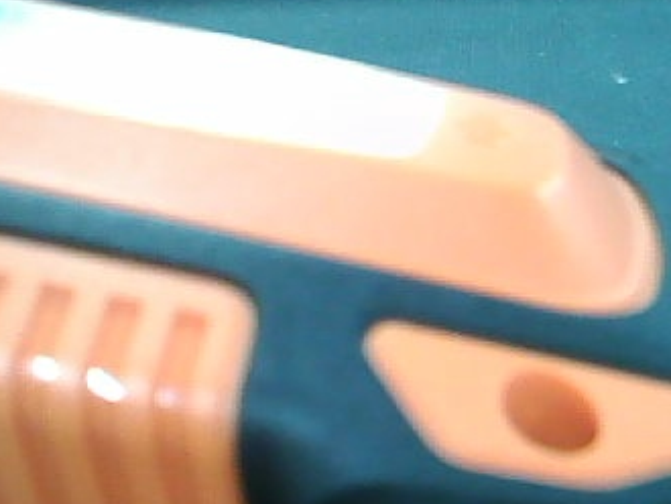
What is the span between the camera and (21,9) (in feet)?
0.320

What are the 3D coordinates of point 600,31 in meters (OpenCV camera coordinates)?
(0.153, -0.128, 0.575)

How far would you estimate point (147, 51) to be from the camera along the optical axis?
90 millimetres

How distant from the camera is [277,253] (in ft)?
0.225

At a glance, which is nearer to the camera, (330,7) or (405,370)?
(405,370)

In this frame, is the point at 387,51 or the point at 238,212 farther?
the point at 387,51

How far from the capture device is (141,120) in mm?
76

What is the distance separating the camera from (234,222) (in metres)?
0.070

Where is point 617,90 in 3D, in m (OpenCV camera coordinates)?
(0.142, -0.082, 0.504)

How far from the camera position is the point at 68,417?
6.3 centimetres

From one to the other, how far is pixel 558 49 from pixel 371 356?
0.522 meters

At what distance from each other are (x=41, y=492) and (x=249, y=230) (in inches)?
0.84

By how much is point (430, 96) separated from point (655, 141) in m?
0.392

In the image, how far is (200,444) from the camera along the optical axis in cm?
6.2

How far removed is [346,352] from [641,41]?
53.3cm

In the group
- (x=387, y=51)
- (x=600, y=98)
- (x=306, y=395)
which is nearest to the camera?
(x=306, y=395)

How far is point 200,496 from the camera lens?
0.209 ft

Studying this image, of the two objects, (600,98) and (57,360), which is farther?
(600,98)

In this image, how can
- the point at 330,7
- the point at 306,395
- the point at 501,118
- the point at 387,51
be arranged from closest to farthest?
the point at 306,395
the point at 501,118
the point at 387,51
the point at 330,7

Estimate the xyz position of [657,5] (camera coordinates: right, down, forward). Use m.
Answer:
(0.195, -0.150, 0.601)

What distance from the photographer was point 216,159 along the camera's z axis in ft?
0.242

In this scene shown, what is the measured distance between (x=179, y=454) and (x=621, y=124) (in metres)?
0.438

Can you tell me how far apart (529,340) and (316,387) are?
0.015m
